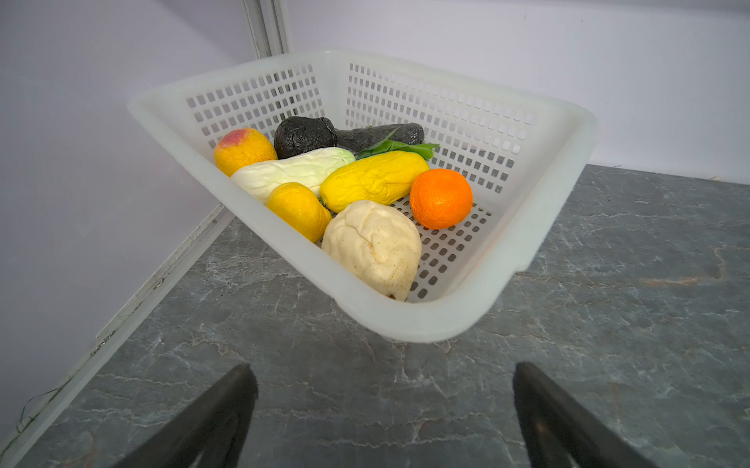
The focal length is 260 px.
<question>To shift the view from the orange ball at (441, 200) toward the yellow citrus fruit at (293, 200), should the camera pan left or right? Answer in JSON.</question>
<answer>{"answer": "left"}</answer>
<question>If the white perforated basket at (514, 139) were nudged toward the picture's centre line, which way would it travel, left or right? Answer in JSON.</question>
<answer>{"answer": "left"}</answer>
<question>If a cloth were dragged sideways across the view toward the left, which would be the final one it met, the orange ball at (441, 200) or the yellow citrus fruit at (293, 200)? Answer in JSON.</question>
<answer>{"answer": "the yellow citrus fruit"}</answer>
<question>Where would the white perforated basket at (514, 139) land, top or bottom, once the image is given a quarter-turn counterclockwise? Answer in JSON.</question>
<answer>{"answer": "top"}</answer>
